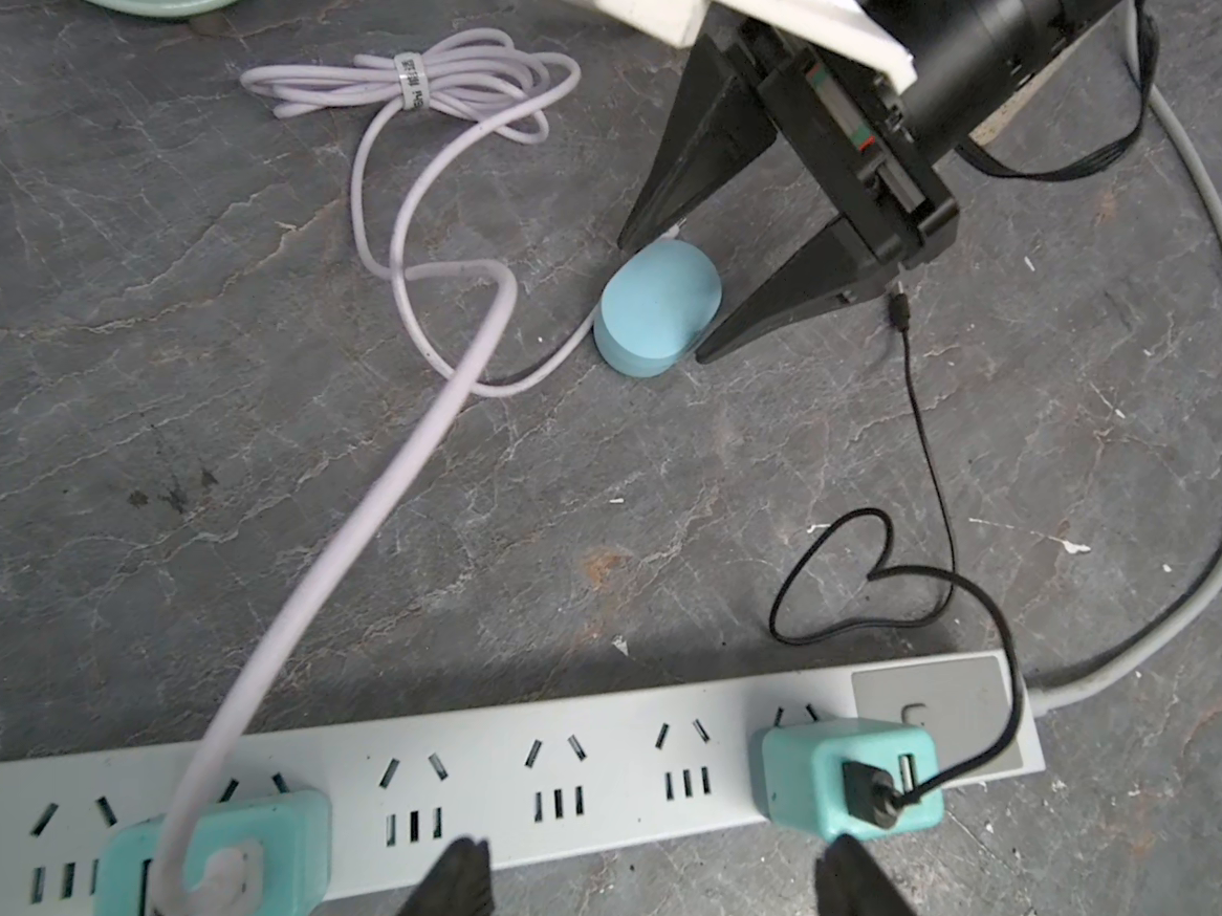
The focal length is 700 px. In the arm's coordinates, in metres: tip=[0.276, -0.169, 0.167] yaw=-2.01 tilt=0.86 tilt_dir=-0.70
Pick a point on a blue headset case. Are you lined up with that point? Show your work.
Blue headset case: at (652, 321)
Where the gripper would land if it went straight down: (529, 789)
Gap right in the picture ≈ 0.041 m
Gap up in the picture ≈ 0.164 m
Picture right, in the arm's axes = (cos(yaw), sin(yaw)) = (cos(-2.01), sin(-2.01)) = (-0.425, -0.905)
Picture up, in the arm's axes = (-sin(yaw), cos(yaw)) = (0.905, -0.425)
Move = gap right * picture right + gap up * picture up = 0.041 * (-0.425, -0.905) + 0.164 * (0.905, -0.425) = (0.131, -0.107) m
Goal = tip + move = (0.276, -0.169) + (0.131, -0.107) = (0.407, -0.276) m
Distance to move = sqrt(0.131^2 + (-0.107)^2) = 0.169 m
Lined up (within 0.02 m)? 0.169 >= 0.02, so no
